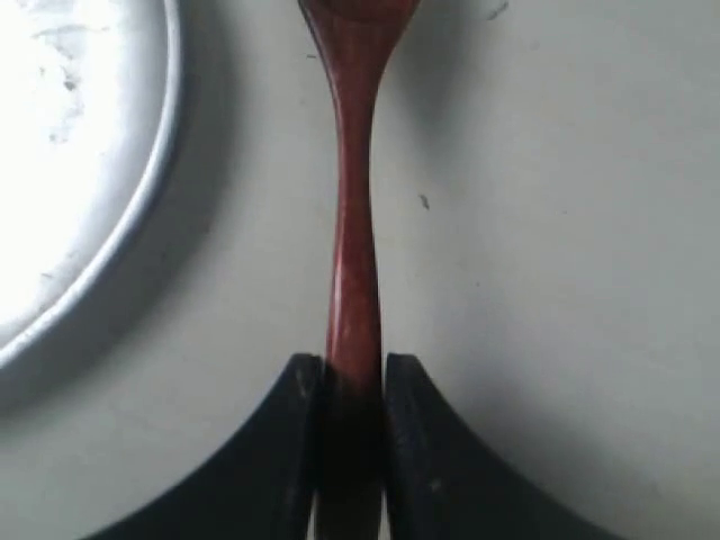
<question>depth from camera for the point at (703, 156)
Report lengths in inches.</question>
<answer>6.9 in, roughly.</answer>
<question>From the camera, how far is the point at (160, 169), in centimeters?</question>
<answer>It's 15.1 cm away.</answer>
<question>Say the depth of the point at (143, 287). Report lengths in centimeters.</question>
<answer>The point at (143, 287) sits about 15.7 cm away.</answer>
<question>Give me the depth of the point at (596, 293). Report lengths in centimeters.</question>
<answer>I'd say 16.5 cm.</answer>
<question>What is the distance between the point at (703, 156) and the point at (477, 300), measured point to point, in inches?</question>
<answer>They're about 3.4 in apart.</answer>
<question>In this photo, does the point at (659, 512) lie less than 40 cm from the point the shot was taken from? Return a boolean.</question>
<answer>True</answer>
